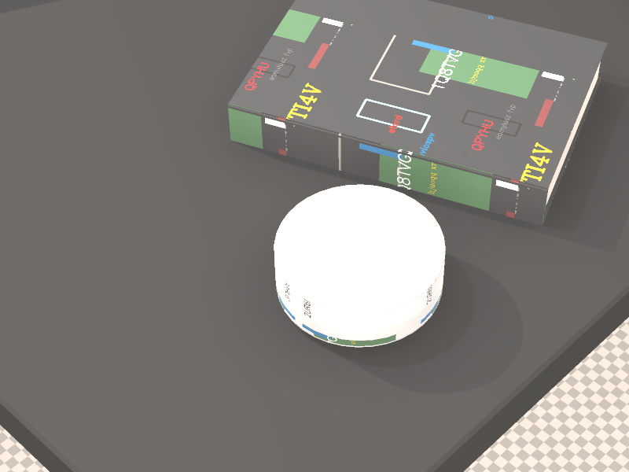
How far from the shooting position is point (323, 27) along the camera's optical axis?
83.4 cm

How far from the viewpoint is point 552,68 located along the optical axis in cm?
80.7

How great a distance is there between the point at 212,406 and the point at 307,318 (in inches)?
2.48

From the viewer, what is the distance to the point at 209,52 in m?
0.863

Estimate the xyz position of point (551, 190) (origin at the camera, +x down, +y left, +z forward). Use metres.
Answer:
(-0.024, -0.128, 0.778)

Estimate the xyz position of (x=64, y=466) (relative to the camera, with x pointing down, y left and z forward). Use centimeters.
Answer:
(10.8, 11.7, 67.5)

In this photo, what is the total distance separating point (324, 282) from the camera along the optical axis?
2.281 feet

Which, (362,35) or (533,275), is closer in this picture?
(533,275)

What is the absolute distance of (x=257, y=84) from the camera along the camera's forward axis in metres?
0.802

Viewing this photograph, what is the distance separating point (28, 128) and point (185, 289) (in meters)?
0.155

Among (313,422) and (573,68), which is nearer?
(313,422)

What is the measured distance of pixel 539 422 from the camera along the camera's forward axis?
1.605 meters

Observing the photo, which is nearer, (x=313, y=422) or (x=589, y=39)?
(x=313, y=422)

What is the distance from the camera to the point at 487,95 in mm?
793

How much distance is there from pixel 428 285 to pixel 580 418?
959 mm

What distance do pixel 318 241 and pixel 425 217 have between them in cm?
5.6

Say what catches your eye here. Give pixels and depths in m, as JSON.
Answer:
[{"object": "can", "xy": [359, 265], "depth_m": 0.702}]

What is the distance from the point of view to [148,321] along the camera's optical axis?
0.726 m
